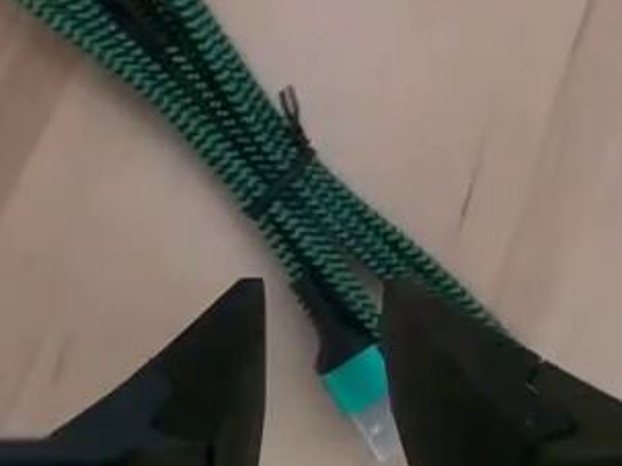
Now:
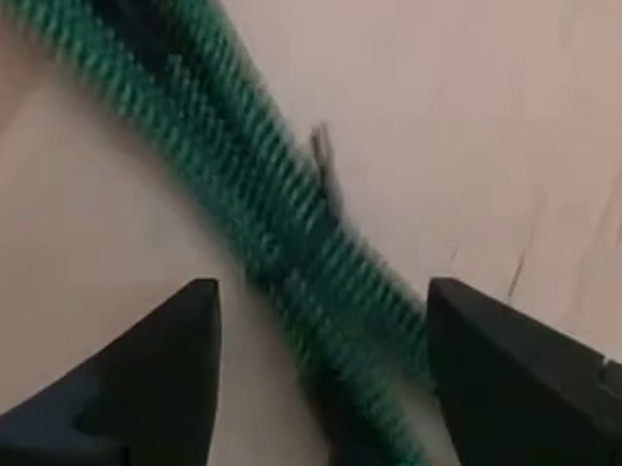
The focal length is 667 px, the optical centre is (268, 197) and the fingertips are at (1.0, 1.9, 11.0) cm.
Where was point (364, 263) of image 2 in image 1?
[332, 193]
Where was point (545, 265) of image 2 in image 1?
[493, 187]
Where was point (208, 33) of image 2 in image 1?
[198, 25]
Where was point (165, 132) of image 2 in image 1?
[167, 106]
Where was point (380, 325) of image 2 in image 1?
[349, 239]
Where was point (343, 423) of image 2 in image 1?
[327, 313]
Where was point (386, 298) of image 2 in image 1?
[352, 219]
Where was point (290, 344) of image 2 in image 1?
[278, 256]
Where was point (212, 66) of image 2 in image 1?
[202, 50]
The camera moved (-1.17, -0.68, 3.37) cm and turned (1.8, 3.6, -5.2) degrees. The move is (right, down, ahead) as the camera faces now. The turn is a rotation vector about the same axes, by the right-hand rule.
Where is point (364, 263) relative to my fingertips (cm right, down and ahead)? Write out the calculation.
Match in image 1: (332, 193)
Lens distortion: small
Without the rotation = (332, 193) rotated by (-1.8, -3.6, 5.2) degrees = (289, 218)
Shift in x = 289 − 364 = -75 px
Pixels from centre = 289 − 268 = 21 px
Depth = (focal length × move right − pixels from centre × move ahead) ÷ shift = (667 × (-1.17) − 21 × 3.37) ÷ (-75) = (-780.39 − 70.77) ÷ (-75) = -851.16 ÷ (-75) = 11.3 cm
Right of the camera = (x − centre x) × depth ÷ focal length = (364 − 268) × 11.3 ÷ 667 = 1.6 cm
Down from the camera = (y − centre y) × depth ÷ focal length = (263 − 197) × 11.3 ÷ 667 = 1.1 cm
From the fingertips = (right, down, depth) − fingertips = (1.6, 1.1, 11.3) − (1.0, 1.9, 11.0) = (0.6, -0.8, 0.3) cm
Is that point where the fingertips would close? maybe
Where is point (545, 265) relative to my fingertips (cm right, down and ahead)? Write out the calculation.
Match in image 1: (493, 187)
Lens distortion: small
Without the rotation = (493, 187) rotated by (-1.8, -3.6, 5.2) degrees = (446, 226)
Shift in x = 446 − 545 = -99 px
Pixels from centre = 446 − 268 = 178 px
Depth = (focal length × move right − pixels from centre × move ahead) ÷ shift = (667 × (-1.17) − 178 × 3.37) ÷ (-99) = (-780.39 − 599.86) ÷ (-99) = -1380.25 ÷ (-99) = 13.9 cm
Right of the camera = (x − centre x) × depth ÷ focal length = (545 − 268) × 13.9 ÷ 667 = 5.8 cm
Down from the camera = (y − centre y) × depth ÷ focal length = (265 − 197) × 13.9 ÷ 667 = 1.4 cm
From the fingertips = (right, down, depth) − fingertips = (5.8, 1.4, 13.9) − (1.0, 1.9, 11.0) = (4.8, -0.5, 2.9) cm
Is that point where the fingertips would close? no
